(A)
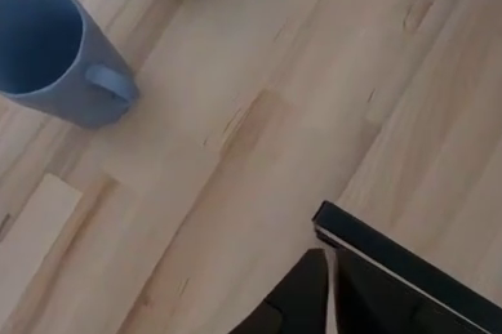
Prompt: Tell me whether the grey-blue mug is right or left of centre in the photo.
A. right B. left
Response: B

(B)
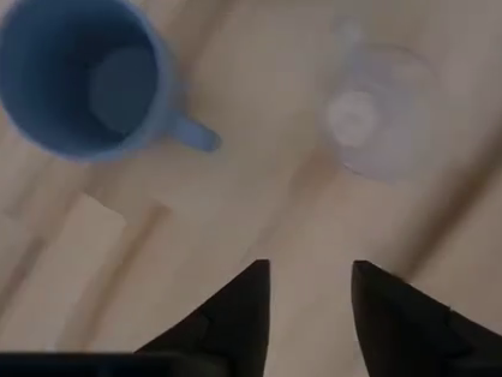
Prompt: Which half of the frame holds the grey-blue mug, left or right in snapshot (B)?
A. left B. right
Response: A

